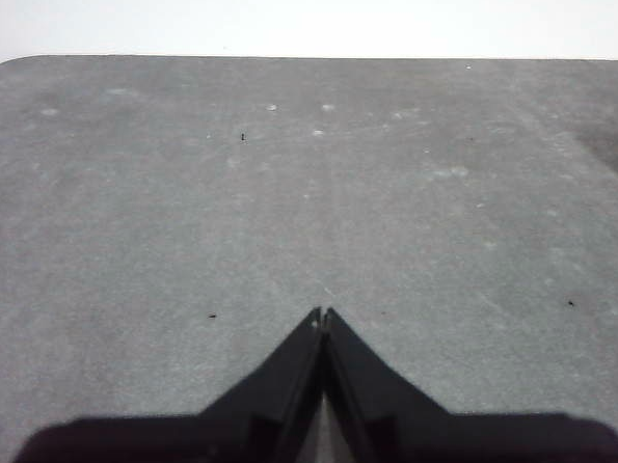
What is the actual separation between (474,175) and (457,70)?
310 millimetres

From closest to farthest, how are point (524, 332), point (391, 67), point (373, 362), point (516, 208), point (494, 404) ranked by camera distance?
point (373, 362)
point (494, 404)
point (524, 332)
point (516, 208)
point (391, 67)

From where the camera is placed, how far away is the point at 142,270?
1.017 ft

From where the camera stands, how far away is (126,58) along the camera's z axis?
680 millimetres

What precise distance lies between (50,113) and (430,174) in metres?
0.406

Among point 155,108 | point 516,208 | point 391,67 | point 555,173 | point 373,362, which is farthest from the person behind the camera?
point 391,67

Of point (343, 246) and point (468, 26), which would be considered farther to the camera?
point (468, 26)

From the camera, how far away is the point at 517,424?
0.056 metres

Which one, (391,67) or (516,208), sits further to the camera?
(391,67)

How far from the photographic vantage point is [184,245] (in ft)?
1.089

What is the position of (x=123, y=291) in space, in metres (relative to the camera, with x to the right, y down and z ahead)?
(-0.114, 0.037, 0.294)

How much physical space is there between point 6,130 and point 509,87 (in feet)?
1.899

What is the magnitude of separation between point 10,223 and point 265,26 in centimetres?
45.9

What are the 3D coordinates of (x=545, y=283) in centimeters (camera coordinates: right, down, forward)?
(15.2, 3.4, 30.1)

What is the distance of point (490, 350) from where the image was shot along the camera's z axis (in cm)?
25.7

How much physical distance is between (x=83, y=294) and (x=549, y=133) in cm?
45.9

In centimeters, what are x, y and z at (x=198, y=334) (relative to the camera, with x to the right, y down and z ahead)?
(-6.1, 5.8, 26.6)

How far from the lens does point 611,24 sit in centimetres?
67.9

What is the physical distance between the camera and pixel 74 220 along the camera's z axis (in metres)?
0.354

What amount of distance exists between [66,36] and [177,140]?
35.3 centimetres

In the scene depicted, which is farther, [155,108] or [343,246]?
[155,108]

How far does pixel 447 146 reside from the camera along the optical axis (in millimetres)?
461

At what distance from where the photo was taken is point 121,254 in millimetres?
323
